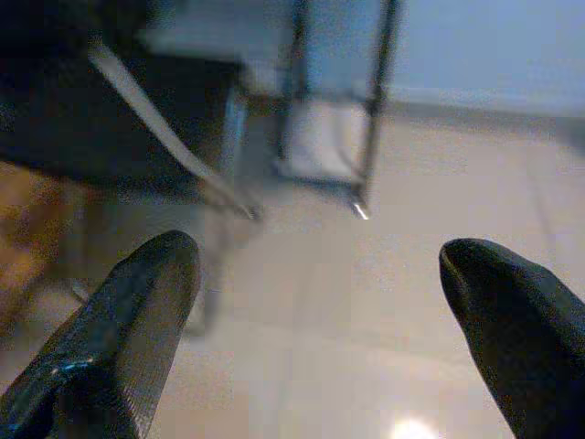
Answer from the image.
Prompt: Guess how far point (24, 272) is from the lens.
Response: Estimated at 0.798m.

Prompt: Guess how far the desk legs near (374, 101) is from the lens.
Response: Estimated at 0.892m.

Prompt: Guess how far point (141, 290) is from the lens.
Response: Estimated at 0.069m.

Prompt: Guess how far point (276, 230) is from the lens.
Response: Estimated at 0.940m.

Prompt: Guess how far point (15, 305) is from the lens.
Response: Estimated at 0.807m.

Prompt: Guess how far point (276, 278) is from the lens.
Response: Estimated at 0.860m.

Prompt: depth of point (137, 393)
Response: Close to 0.065m.

